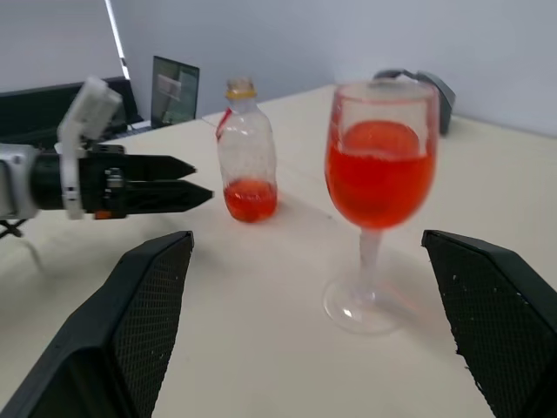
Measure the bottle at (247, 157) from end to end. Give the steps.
Real size ≈ 14.4 cm
Opposite edges: (236, 78), (256, 221)
Size in pixels = √((256 − 236)² + (221 − 78)²) = 144 px
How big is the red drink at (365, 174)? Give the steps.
Real size ≈ 6.1 cm
Opposite edges: (325, 174), (432, 174)
Size in pixels = 432 − 325 = 107 px
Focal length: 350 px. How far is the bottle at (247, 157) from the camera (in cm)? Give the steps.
Distance from the camera = focal length × real size / size in pixels = 350 × 14.4 / 144 = 35.0 cm
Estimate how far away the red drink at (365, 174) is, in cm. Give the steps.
Distance from the camera = focal length × real size / size in pixels = 350 × 6.1 / 107 = 20.0 cm
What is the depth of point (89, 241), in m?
0.35
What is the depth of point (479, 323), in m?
0.08
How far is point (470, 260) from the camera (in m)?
0.08
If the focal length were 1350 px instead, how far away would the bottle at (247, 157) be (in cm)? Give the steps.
Distance from the camera = focal length × real size / size in pixels = 1350 × 14.4 / 144 = 135.0 cm
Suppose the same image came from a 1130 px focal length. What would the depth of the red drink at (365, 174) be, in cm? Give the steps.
Distance from the camera = focal length × real size / size in pixels = 1130 × 6.1 / 107 = 64.4 cm
